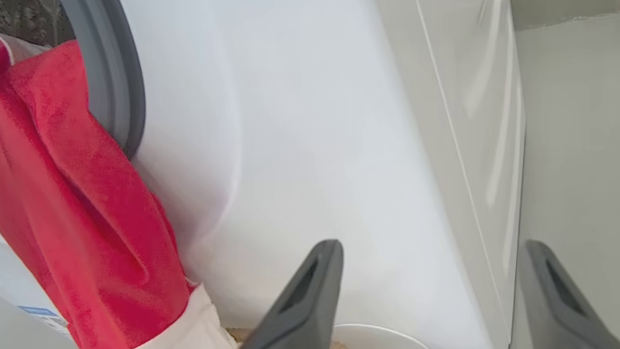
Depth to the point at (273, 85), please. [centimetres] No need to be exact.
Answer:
21
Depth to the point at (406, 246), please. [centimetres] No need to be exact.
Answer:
26
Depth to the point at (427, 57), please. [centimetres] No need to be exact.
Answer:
22
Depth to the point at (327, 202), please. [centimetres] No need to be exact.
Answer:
26
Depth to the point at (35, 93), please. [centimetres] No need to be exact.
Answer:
32
